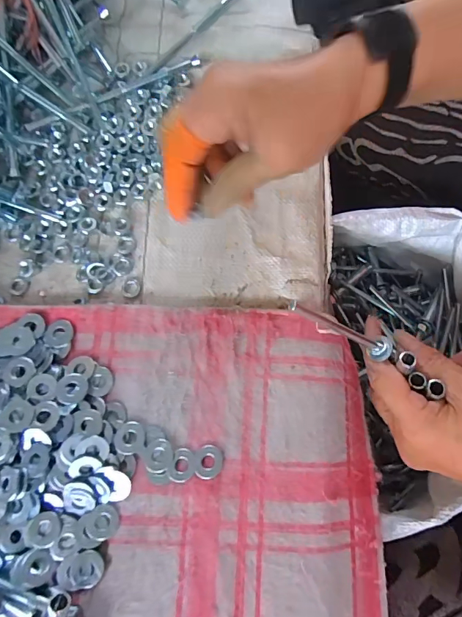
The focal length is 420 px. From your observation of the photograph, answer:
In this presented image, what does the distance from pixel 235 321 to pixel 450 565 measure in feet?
0.779

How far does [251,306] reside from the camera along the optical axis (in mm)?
301

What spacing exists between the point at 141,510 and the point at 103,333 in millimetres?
115

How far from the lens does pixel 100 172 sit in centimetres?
33.1

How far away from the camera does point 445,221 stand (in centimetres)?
32.2

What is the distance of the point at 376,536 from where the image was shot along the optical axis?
27.7cm

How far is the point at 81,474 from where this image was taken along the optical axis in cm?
28.3

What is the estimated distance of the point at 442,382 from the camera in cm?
25.7

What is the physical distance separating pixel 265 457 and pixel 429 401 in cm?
11.1

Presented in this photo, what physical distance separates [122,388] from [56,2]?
309 mm

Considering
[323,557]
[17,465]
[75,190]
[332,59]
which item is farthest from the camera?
[75,190]

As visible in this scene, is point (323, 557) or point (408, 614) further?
point (408, 614)

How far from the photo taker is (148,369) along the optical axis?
299 millimetres

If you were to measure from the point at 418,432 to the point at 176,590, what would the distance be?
170mm

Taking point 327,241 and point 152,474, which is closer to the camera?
point 152,474

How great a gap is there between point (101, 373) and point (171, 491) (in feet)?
0.289

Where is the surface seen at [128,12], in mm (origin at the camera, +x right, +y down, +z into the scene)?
(-87, -265, 367)

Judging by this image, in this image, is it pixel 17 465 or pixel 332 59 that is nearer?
pixel 332 59

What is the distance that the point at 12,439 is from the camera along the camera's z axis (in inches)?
11.23

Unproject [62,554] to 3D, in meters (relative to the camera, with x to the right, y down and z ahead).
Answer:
(-0.093, 0.141, 0.279)

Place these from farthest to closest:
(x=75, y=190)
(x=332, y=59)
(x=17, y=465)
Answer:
(x=75, y=190)
(x=17, y=465)
(x=332, y=59)

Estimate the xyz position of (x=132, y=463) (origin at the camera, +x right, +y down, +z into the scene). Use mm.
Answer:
(-56, 93, 285)

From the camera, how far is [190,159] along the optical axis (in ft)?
0.798
